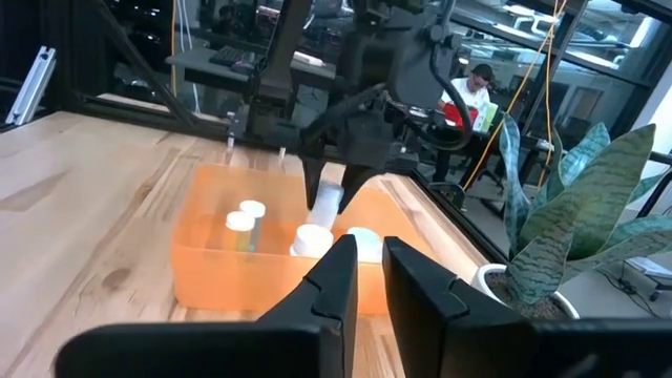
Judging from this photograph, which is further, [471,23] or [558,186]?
[471,23]

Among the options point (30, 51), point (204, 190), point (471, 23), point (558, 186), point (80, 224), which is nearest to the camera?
point (558, 186)

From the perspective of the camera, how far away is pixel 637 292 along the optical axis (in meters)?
2.652

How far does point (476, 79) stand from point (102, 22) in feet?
8.403

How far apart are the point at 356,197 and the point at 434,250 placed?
14.3cm

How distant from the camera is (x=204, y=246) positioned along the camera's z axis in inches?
14.76

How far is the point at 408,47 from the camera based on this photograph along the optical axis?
28.1 centimetres

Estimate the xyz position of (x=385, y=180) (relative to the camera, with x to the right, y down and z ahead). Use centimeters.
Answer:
(9.6, -2.1, 75.0)

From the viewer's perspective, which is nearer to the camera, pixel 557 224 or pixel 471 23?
pixel 557 224

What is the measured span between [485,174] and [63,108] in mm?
3512

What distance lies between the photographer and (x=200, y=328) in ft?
0.115

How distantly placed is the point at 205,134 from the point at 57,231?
0.394 m

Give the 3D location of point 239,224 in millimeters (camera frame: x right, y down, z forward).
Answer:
(-98, 33, 324)

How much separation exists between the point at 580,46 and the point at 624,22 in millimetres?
423

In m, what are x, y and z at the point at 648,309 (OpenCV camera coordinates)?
(2.236, 0.875, 2.461)

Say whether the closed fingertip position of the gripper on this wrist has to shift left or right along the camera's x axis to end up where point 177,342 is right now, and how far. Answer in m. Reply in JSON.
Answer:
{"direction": "left", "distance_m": 0.028}

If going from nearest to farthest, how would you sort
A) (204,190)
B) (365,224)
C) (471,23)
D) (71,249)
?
(71,249) < (204,190) < (365,224) < (471,23)

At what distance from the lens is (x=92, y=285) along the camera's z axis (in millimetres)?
289

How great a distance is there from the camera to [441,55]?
0.294 meters

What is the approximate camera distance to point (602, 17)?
340.1 centimetres

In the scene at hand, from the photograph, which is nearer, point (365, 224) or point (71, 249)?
point (71, 249)

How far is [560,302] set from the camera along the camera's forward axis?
1.003 feet

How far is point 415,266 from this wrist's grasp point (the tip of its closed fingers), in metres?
0.028

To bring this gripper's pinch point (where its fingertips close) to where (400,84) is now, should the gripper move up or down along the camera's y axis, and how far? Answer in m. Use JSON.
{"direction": "up", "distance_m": 0.109}

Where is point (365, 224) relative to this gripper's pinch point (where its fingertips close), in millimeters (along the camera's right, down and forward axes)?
(24, 32, 392)

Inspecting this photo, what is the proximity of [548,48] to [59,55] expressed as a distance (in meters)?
3.954

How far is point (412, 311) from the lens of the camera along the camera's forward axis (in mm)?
77
